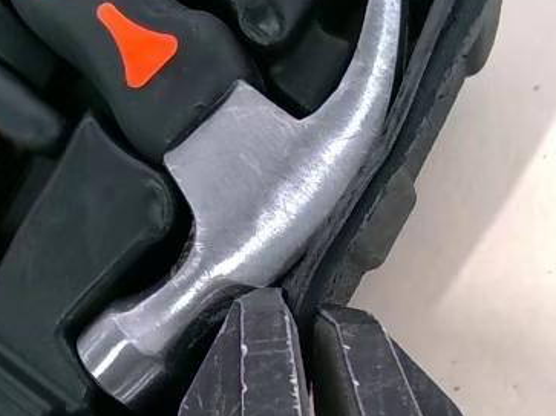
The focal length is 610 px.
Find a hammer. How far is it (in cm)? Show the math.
Position in the image: (262, 179)
Endpoints: (84, 365), (398, 40)
Span in pixels = sqrt((398 - 84)**2 + (365 - 40)**2) = 452 px
Actual span ~ 8.0 cm
Depth = focal length * actual span / span in pixels = 610 * 8.0 / 452 = 10.8 cm
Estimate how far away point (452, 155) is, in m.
0.142
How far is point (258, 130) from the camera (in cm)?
10.9
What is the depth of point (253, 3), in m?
0.117
